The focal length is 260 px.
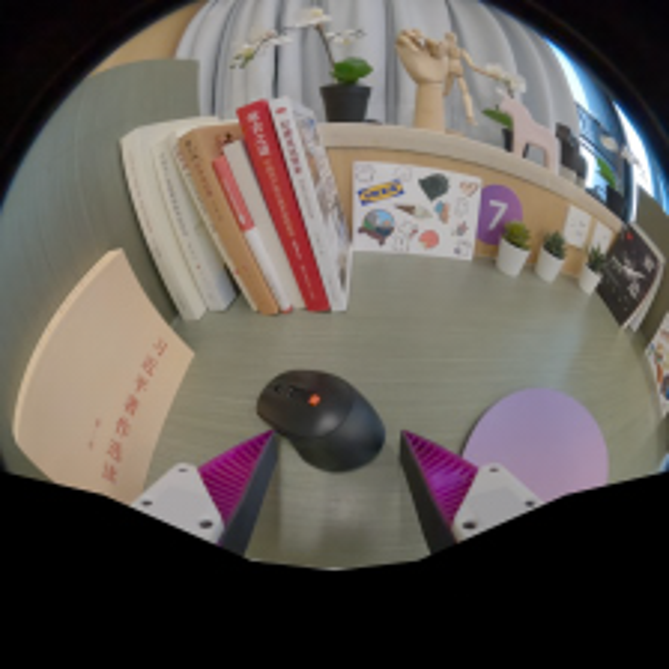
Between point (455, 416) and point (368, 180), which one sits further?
point (368, 180)

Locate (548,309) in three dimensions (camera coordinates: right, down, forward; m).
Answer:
(0.345, -0.040, 0.315)

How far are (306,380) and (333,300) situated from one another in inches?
5.41

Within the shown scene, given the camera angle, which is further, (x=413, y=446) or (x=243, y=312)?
(x=243, y=312)

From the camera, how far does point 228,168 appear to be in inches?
7.57

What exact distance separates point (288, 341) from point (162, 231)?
0.20 metres

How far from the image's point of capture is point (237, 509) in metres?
0.07

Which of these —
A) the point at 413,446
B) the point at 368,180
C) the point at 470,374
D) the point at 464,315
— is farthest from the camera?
the point at 368,180

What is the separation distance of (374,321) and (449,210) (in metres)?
0.24

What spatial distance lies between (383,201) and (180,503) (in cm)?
42.2

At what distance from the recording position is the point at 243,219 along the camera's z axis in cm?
23.0

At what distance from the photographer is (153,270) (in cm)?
25.7

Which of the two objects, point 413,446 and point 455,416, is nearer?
point 413,446

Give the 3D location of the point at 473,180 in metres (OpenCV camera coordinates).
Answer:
(0.223, -0.246, 0.322)

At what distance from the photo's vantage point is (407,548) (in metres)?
0.14

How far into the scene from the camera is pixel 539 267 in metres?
0.38

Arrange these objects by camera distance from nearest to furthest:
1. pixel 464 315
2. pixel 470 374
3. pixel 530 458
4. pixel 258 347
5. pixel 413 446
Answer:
pixel 413 446 → pixel 530 458 → pixel 470 374 → pixel 258 347 → pixel 464 315

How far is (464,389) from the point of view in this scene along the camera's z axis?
0.23 m

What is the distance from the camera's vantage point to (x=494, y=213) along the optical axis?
35.6 centimetres

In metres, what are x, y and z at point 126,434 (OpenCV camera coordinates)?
(-0.185, 0.090, 0.160)

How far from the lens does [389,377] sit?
24.7 cm

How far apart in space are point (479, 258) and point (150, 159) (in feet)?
1.71

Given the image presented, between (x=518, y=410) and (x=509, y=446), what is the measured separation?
1.68 inches
